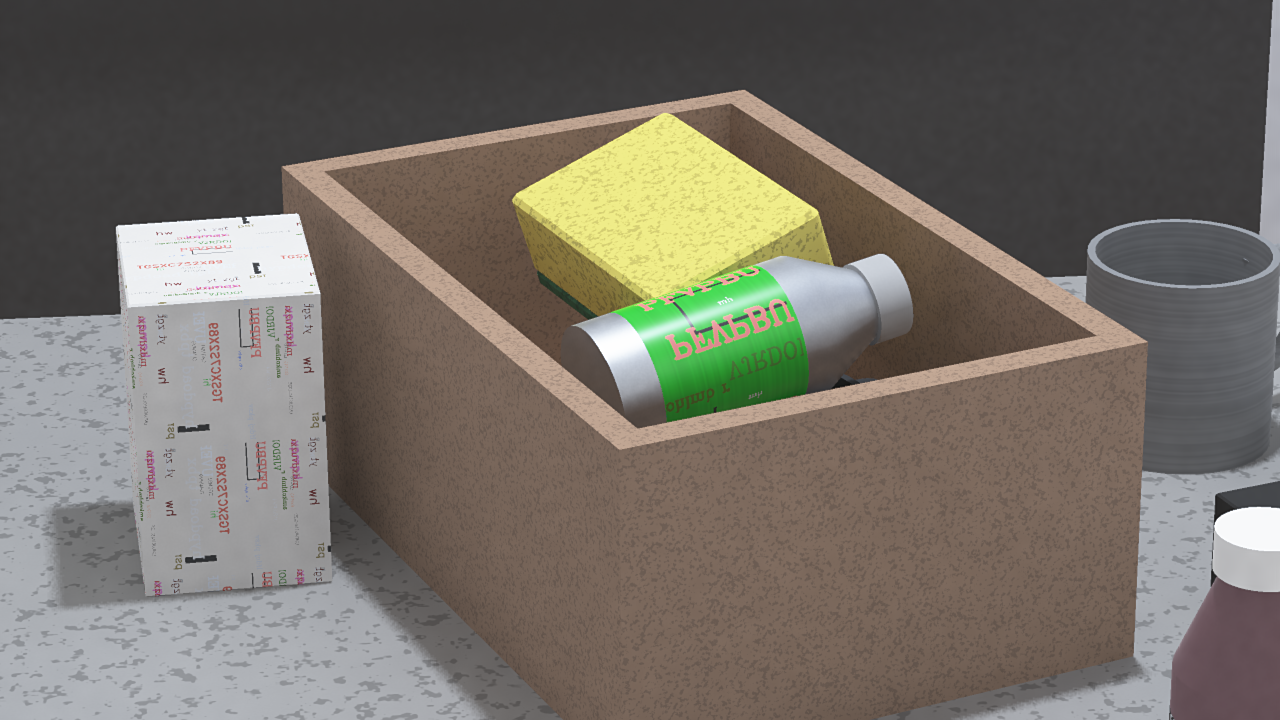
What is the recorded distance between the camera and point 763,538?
1301 millimetres

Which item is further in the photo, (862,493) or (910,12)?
(910,12)

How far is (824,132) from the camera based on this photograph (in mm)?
2050

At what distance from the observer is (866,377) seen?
1.512m

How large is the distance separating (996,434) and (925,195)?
0.749 m

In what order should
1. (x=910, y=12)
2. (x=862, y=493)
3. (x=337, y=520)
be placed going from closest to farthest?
(x=862, y=493) < (x=337, y=520) < (x=910, y=12)

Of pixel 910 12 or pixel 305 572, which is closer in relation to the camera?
pixel 305 572

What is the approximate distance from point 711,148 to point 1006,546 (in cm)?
21.0

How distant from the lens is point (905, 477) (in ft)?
4.326

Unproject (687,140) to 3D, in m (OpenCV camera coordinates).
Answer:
(0.018, -0.082, 1.476)

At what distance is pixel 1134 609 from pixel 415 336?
10.76 inches

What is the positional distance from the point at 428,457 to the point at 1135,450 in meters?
0.256

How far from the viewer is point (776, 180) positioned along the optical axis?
1.553 metres

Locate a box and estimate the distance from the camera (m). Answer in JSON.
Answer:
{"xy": [225, 404], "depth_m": 1.416}

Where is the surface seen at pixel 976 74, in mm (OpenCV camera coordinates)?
(175, -148, 2046)

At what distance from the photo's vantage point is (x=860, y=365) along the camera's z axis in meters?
1.515

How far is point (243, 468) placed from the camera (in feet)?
4.680

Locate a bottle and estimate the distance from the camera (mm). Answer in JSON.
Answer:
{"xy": [738, 338], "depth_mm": 1350}

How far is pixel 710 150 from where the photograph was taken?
57.72 inches
